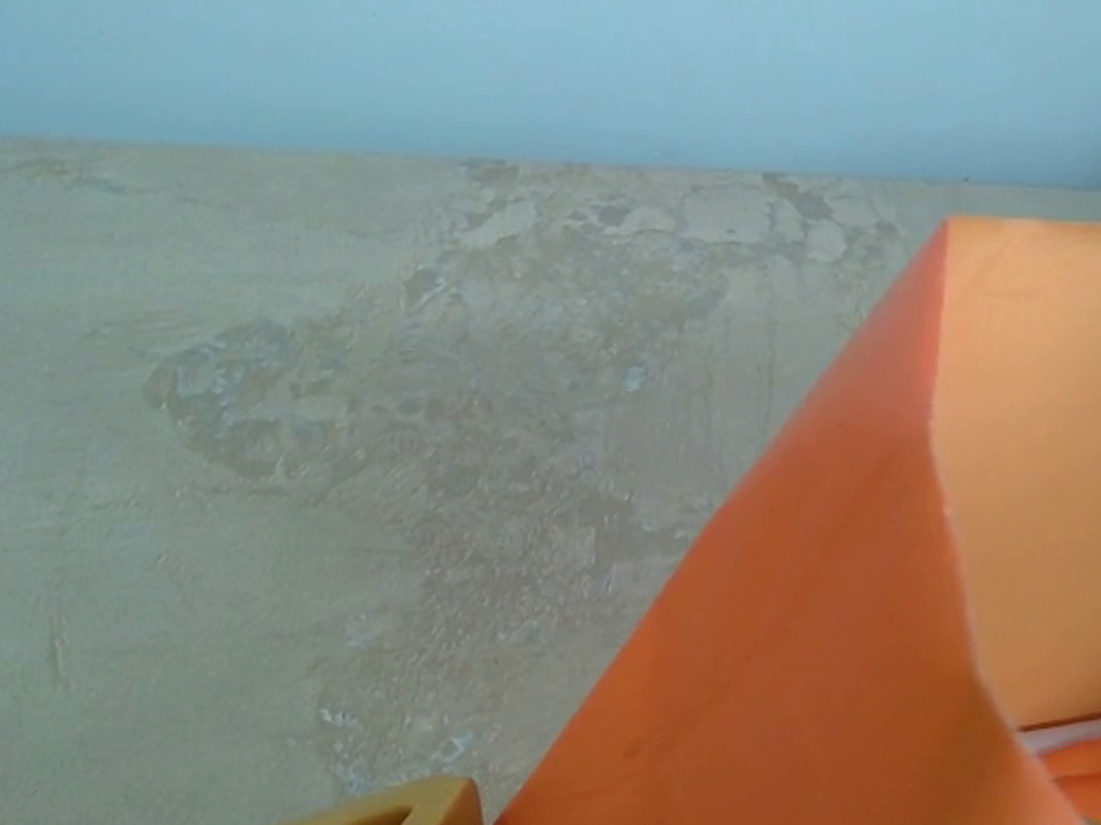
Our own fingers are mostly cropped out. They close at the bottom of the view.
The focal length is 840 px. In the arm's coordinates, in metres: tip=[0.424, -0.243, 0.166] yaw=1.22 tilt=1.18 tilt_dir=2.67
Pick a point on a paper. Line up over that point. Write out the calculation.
Paper: at (836, 635)
Going straight down, the gripper lands at: (663, 805)
Offset right in the image ≈ 0.002 m
Offset up in the image ≈ -0.002 m
Image right, in the arm's axes = (cos(yaw), sin(yaw)) = (cos(1.22), sin(1.22)) = (0.344, 0.939)
Image up, in the arm's axes = (-sin(yaw), cos(yaw)) = (-0.939, 0.344)
Move = offset right × image right + offset up × image up = 0.002 × (0.344, 0.939) + (-0.002) × (-0.939, 0.344) = (0.003, 0.001) m
Goal = tip + move = (0.424, -0.243) + (0.003, 0.001) = (0.427, -0.242) m
Distance to move = √(0.003² + 0.001²) = 0.003 m
Lined up to begin with (within 0.02 m)? 0.003 < 0.02, so yes
